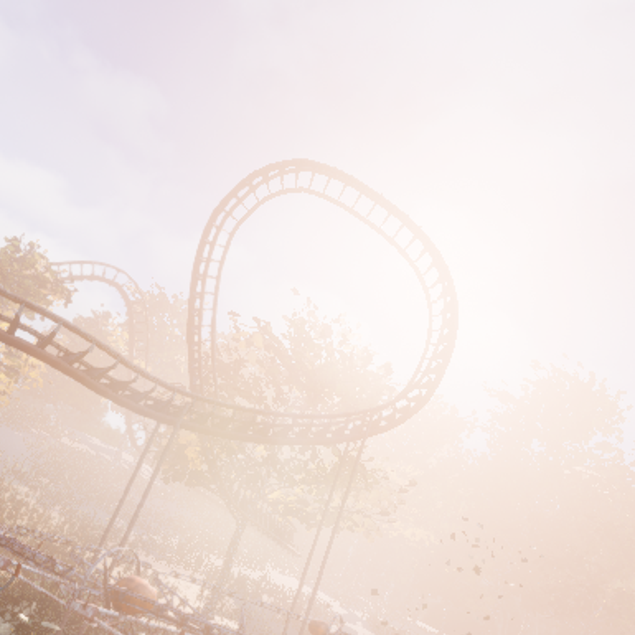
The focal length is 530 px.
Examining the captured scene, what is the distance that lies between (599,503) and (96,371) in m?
60.1

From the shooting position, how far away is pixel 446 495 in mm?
59548

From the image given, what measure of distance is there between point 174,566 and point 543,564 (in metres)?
40.2

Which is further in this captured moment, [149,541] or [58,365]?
[149,541]

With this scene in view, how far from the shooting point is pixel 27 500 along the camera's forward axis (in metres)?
34.4

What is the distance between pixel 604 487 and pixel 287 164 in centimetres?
5459

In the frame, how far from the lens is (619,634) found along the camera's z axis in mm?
52797

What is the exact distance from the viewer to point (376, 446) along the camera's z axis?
67858 mm

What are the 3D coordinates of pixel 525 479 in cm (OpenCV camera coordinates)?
(2504, 1983, 6013)

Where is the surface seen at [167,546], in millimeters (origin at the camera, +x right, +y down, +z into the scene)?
(-11813, 18387, 39718)

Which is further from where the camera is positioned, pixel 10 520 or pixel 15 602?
pixel 10 520

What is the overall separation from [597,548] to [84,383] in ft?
194

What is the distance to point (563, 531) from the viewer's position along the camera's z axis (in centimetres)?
5485

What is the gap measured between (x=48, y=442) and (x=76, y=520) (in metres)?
31.1

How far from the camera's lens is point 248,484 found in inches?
1161

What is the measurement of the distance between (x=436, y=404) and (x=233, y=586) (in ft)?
126

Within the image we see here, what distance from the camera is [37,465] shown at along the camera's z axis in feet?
158

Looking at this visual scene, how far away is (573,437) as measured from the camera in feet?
216

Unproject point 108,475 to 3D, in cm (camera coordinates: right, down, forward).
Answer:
(-2334, 1823, 5777)

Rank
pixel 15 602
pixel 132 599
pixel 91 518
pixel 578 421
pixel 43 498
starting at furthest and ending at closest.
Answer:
pixel 578 421 > pixel 91 518 > pixel 43 498 > pixel 15 602 > pixel 132 599

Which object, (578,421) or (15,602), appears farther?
(578,421)

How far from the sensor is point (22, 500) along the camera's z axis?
34201mm

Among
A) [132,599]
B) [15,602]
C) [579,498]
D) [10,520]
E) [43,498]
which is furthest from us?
[579,498]
